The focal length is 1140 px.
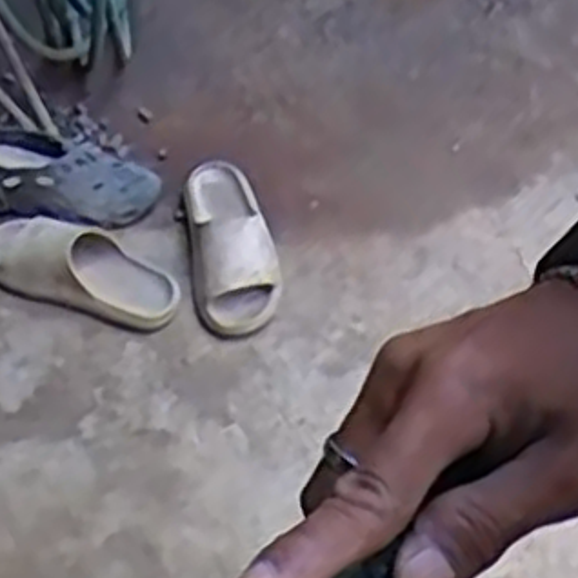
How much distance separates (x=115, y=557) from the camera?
4.523ft

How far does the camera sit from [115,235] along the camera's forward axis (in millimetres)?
1690

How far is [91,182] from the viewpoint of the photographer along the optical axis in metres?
1.74

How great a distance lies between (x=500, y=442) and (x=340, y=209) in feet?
4.88

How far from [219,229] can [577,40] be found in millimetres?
847

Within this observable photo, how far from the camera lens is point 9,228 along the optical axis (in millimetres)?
1679

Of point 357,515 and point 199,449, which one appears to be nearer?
point 357,515

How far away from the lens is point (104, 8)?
203.1cm

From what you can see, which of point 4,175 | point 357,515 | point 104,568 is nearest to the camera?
point 357,515

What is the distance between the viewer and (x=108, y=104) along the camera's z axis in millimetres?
1969

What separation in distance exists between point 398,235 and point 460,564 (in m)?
1.47

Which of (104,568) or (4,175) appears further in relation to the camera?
(4,175)

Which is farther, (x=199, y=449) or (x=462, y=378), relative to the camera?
(x=199, y=449)

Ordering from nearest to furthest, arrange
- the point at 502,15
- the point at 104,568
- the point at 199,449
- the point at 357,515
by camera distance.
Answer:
1. the point at 357,515
2. the point at 104,568
3. the point at 199,449
4. the point at 502,15

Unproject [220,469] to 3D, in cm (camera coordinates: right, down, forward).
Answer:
(-9.0, 23.9, 148.6)

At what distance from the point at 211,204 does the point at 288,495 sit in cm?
49.2

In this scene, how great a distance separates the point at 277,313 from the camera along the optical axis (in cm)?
164.9

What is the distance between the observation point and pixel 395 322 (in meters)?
1.68

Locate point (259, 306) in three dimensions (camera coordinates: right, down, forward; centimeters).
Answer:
(-4.4, 2.6, 164.5)

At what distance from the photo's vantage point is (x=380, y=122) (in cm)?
195.1

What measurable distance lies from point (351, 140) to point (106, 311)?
1.804 ft

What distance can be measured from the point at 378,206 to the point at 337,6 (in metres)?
0.54

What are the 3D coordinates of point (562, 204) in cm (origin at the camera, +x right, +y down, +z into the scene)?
(43.6, -13.3, 184.3)
